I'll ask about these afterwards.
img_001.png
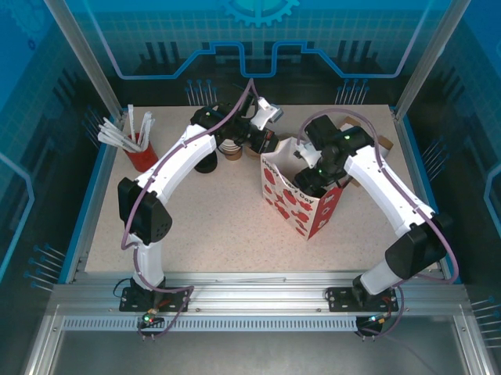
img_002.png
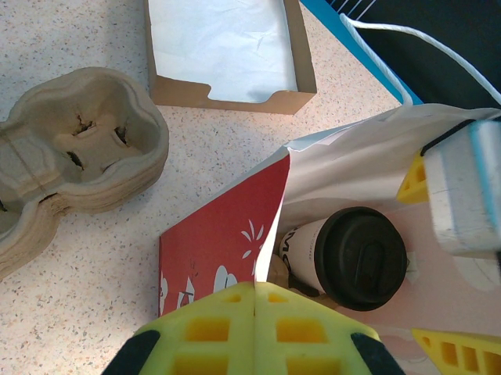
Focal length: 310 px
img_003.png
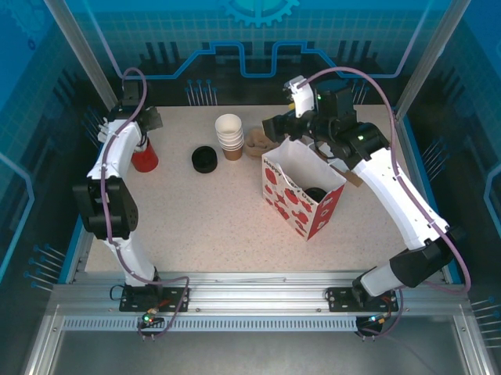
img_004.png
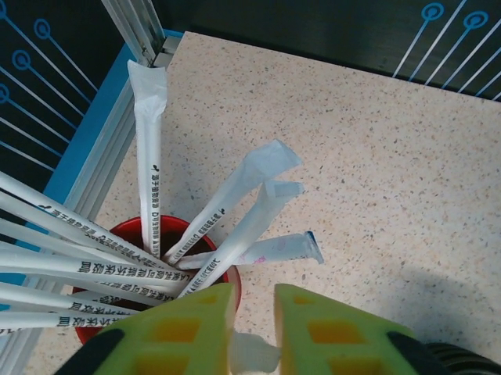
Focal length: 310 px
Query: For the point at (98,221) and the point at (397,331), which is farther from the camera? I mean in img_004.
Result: The more distant is the point at (98,221).
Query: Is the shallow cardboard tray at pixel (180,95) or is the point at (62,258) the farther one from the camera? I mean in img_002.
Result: The shallow cardboard tray at pixel (180,95) is farther.
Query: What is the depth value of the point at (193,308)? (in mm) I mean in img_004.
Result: The depth is 73 millimeters.
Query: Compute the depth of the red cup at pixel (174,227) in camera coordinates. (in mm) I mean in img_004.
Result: I'd say 210 millimeters.
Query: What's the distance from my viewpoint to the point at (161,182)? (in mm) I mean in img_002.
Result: Maybe 344 millimeters.
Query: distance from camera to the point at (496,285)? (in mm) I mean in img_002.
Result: That's 205 millimeters.
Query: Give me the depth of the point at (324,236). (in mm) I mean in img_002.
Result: Somewhere near 257 millimeters.
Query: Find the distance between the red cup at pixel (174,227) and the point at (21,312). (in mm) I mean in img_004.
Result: Close to 93 millimeters.
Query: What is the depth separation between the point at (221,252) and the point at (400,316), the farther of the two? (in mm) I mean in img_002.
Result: Roughly 140 millimeters farther from the camera.
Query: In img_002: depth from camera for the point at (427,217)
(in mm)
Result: The point at (427,217) sits about 259 millimeters away.
